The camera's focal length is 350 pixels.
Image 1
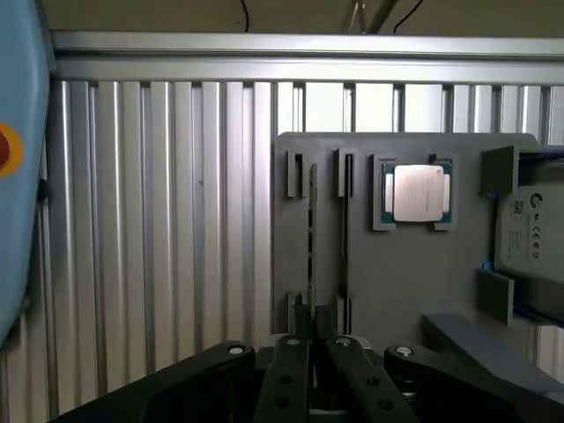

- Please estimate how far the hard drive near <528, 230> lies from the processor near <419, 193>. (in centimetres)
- ~7.5cm.
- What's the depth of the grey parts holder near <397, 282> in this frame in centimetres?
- ~27.4cm.
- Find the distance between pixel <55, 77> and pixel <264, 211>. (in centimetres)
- ~19.3cm.
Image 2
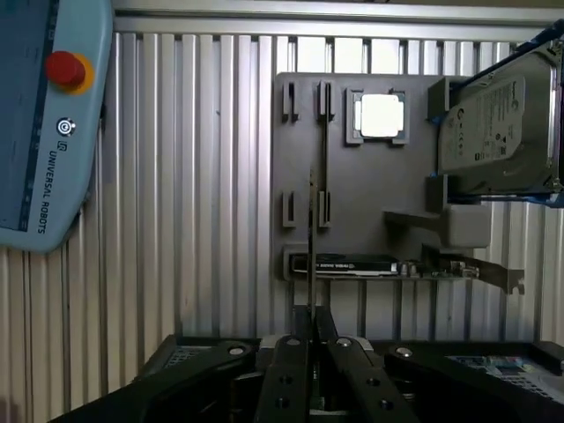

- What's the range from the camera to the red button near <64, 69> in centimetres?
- ~29.8cm.
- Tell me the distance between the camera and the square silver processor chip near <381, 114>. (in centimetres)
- ~35.0cm.
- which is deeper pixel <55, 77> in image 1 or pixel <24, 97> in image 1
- Pixel <55, 77> in image 1.
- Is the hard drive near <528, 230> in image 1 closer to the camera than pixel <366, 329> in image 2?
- Yep.
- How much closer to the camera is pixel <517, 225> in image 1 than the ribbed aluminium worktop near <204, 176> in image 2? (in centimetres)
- 12.3cm.
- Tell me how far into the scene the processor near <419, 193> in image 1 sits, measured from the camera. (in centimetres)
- ~25.7cm.
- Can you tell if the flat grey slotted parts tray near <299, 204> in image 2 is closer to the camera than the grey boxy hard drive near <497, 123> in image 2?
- Nope.
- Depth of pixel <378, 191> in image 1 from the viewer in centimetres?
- ~26.0cm.
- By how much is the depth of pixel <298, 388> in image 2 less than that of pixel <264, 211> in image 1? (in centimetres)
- 19.6cm.
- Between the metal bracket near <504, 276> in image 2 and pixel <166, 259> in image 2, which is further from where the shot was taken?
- Pixel <166, 259> in image 2.
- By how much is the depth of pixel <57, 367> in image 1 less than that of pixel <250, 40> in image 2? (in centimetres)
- 8.7cm.
